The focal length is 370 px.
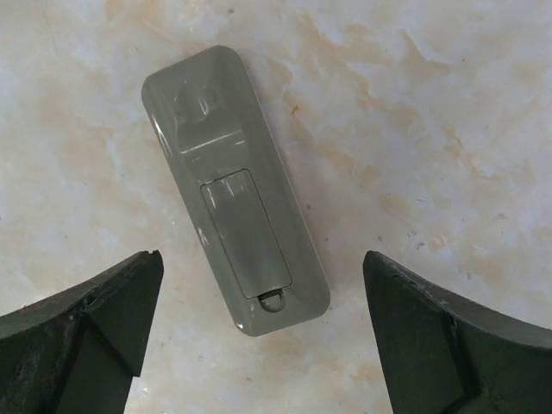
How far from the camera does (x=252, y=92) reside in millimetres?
163

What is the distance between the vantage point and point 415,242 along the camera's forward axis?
0.182m

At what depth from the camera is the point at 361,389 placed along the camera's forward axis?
196mm

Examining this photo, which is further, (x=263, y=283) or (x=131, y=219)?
(x=131, y=219)

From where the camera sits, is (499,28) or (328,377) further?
(328,377)

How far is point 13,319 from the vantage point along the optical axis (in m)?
0.081

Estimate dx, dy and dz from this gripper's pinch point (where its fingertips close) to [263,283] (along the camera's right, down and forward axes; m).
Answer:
(0.001, 0.013, 0.020)

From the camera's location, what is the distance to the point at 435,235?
0.591 ft

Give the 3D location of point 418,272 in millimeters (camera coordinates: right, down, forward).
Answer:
(70, 32, 184)

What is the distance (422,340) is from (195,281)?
0.421ft

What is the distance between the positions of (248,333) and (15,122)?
0.163 m

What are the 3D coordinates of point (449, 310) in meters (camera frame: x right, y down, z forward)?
(0.041, 0.025, 0.089)

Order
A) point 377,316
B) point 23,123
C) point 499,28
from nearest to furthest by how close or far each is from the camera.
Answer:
point 377,316 < point 499,28 < point 23,123

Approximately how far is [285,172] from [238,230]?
1.33 inches

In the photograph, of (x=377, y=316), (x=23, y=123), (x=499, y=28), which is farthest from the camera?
(x=23, y=123)

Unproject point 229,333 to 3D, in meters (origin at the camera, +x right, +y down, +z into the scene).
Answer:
(-0.025, 0.067, 0.198)

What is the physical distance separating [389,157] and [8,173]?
0.199 m

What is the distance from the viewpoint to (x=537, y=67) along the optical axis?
16.5cm

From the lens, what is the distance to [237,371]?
20.1cm

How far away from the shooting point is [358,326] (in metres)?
0.191

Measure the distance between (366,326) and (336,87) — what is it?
119 millimetres

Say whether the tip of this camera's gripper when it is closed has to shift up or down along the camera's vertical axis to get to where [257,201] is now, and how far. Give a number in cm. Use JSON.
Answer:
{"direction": "up", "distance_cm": 2.4}

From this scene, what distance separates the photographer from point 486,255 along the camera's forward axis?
0.589 ft

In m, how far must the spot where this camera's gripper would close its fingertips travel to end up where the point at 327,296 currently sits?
0.046

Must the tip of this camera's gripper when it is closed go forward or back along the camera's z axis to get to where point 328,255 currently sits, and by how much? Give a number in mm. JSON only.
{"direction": "forward", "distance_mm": 38}

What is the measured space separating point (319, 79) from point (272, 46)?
27mm
